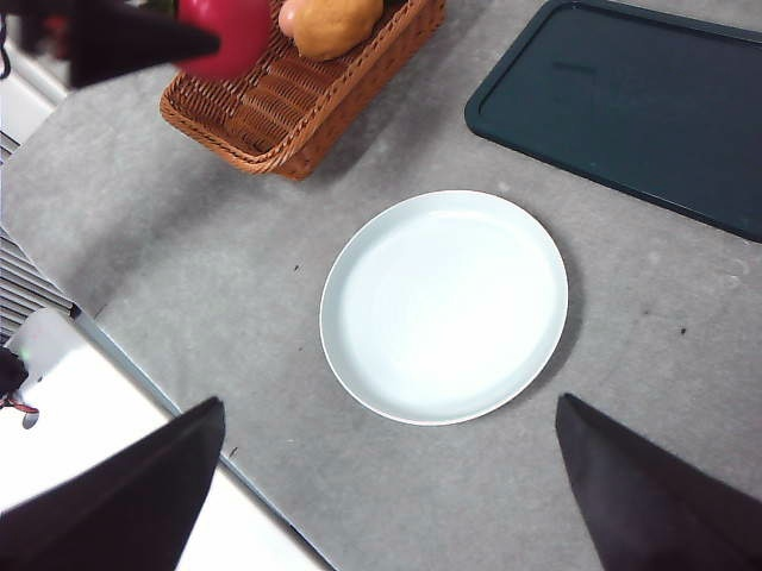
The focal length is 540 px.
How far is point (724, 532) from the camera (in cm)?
7.0
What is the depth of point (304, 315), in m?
0.45
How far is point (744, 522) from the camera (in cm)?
7.2
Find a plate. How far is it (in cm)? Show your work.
Pixel: (443, 305)
Edges: (319, 308), (567, 308)
Apparent span = 567 − 319 = 248 px
Physical span ≈ 18.5 cm
Depth = focal length × physical span ÷ apparent span = 540 × 18.5 ÷ 248 = 40.3 cm
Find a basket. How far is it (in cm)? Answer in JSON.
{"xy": [304, 96], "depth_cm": 54.9}
